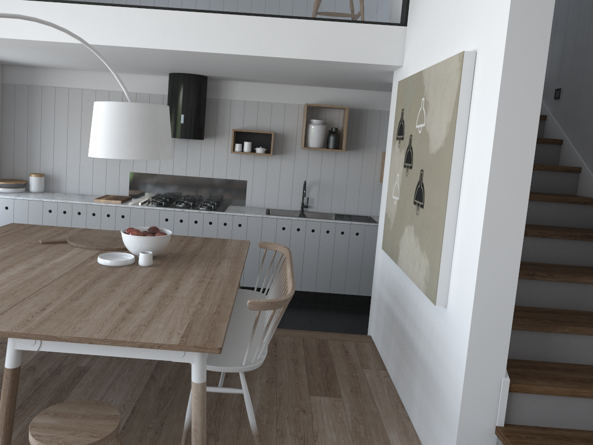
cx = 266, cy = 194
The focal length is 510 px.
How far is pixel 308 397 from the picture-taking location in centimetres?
312

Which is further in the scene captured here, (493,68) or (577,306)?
(577,306)

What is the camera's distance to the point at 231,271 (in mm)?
3041

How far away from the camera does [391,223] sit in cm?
353

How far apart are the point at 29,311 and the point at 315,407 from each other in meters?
1.72

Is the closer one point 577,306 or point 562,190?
point 577,306

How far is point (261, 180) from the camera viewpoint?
5.83 meters

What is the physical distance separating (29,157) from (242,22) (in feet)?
11.1

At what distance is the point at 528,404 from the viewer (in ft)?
7.39

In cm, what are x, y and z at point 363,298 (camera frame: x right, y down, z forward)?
(102, 108, 538)

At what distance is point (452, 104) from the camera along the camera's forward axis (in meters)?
2.47

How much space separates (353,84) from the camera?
5.27 metres

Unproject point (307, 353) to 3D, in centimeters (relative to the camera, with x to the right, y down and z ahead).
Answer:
(30, 117, 376)

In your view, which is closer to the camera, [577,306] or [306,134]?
[577,306]

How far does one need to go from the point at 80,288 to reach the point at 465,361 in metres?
1.83

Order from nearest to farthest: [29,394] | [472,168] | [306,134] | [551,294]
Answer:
1. [472,168]
2. [551,294]
3. [29,394]
4. [306,134]

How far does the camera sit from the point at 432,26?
10.2ft

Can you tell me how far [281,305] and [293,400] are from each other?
3.19ft

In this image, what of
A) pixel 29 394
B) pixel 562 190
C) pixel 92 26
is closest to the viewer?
pixel 29 394

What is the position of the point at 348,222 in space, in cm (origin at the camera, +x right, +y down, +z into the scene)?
(84, 29, 528)

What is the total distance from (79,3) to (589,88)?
12.1ft

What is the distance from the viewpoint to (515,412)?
2.26 metres

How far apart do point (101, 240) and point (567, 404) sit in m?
2.84
